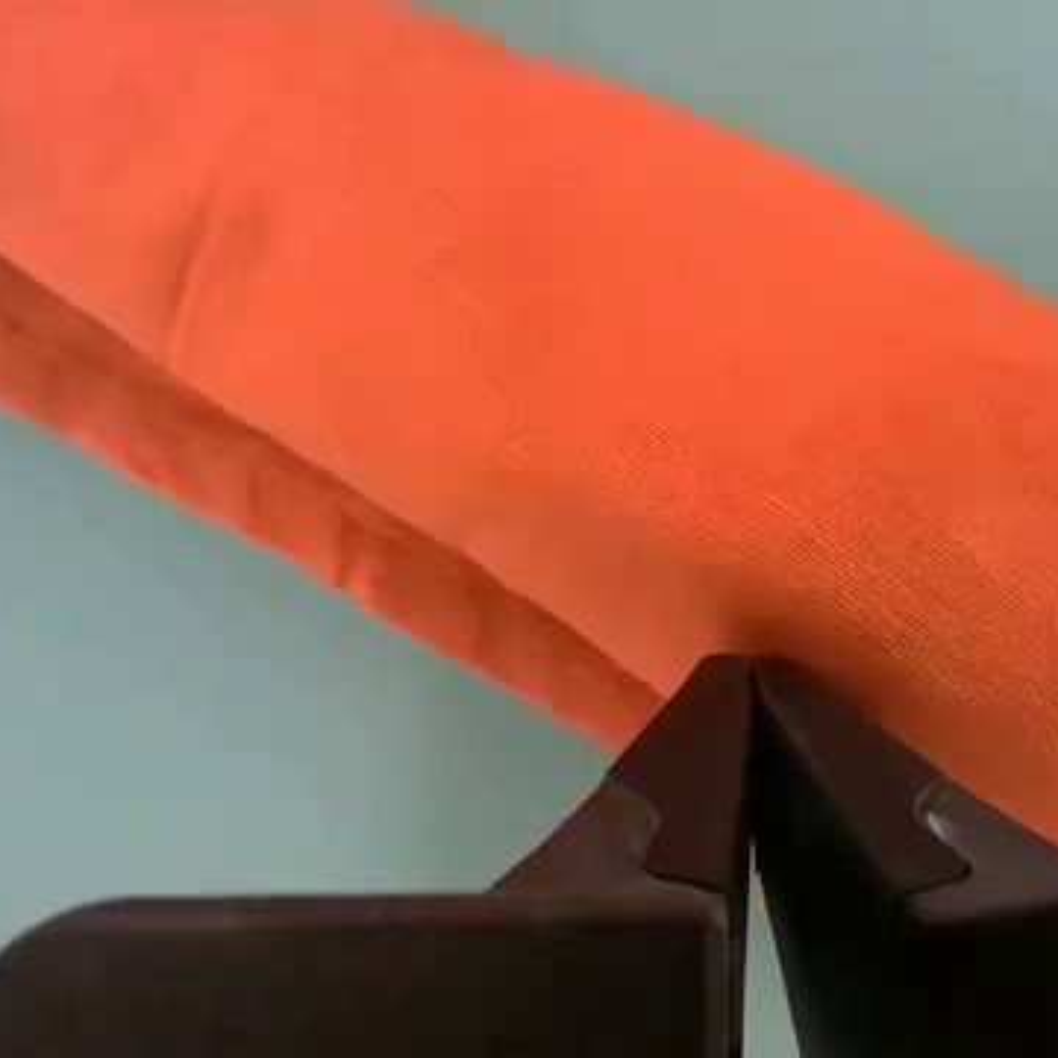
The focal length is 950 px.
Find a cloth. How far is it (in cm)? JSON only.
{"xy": [486, 333], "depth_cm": 12.8}
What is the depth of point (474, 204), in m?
0.130
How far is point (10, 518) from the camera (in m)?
0.181
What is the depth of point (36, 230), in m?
0.145
